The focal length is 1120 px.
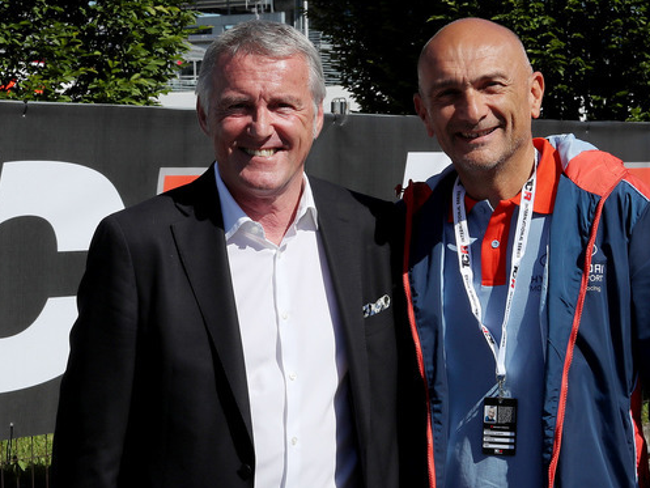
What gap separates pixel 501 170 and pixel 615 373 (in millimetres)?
557

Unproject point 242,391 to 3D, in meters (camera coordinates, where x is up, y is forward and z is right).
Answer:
(-0.33, 2.52, -0.19)

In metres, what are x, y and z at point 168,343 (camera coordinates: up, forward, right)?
(-0.23, 2.54, -0.36)

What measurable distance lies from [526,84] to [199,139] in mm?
3462

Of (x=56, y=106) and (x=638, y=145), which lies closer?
(x=56, y=106)

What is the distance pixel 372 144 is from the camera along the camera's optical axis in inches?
274

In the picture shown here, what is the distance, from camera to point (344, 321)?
268 centimetres

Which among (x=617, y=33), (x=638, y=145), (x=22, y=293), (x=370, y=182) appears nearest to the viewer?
(x=22, y=293)

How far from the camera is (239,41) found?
8.83 feet

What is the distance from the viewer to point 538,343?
264 centimetres

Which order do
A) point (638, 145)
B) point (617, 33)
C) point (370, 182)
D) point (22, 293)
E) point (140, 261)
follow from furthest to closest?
point (617, 33) → point (638, 145) → point (370, 182) → point (22, 293) → point (140, 261)

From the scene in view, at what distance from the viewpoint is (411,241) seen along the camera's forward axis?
9.58 feet

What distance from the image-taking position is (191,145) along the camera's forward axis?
6049 mm

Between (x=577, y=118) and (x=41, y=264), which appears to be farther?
(x=577, y=118)

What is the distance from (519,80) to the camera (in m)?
2.82

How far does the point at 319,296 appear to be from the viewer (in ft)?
8.91

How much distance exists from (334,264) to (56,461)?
80cm

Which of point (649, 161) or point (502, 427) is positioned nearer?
point (502, 427)

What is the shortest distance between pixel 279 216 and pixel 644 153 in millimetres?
6461

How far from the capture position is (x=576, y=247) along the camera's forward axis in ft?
8.70

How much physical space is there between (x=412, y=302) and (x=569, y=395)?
44cm

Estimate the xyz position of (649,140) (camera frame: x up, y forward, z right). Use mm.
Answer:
(792, 8707, 2488)

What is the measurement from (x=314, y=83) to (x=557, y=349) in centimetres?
88
